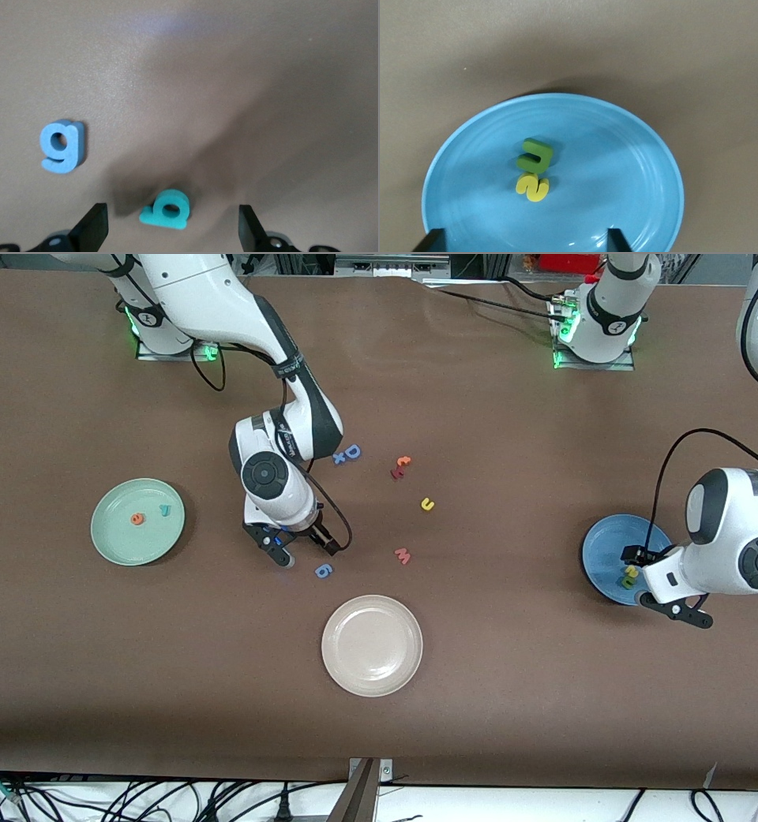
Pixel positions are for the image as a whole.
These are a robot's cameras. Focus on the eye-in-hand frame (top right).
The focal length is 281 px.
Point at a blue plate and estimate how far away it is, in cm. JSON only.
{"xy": [636, 169], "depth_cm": 21.6}
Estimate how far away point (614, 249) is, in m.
0.131
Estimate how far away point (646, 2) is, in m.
0.183
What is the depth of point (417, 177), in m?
0.224
